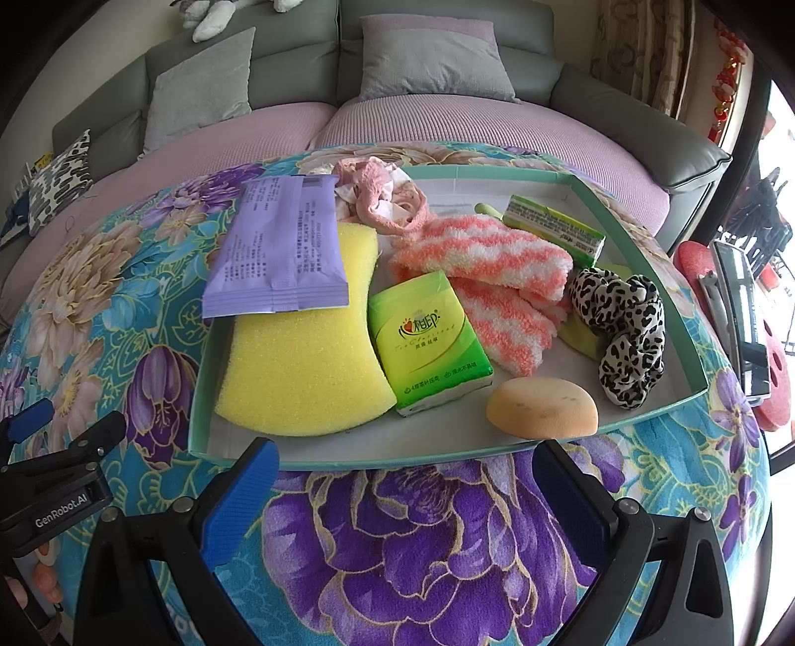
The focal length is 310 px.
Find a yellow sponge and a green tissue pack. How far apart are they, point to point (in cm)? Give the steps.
Yellow sponge: at (298, 366), depth ≈ 11.6 cm
Green tissue pack: at (428, 343), depth ≈ 14.0 cm
Gap in the image plane ≈ 5.3 cm
Depth gap = 14.0 - 11.6 = 2.4 cm
Total distance = sqrt(gap in the image plane^2 + depth gap^2) = sqrt(5.3^2 + 2.4^2) = 5.8 cm
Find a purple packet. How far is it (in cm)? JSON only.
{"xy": [278, 249], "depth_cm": 11.7}
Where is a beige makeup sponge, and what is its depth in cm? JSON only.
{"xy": [541, 407], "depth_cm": 11.0}
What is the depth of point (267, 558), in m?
0.110
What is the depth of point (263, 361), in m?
0.116
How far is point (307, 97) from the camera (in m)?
0.665
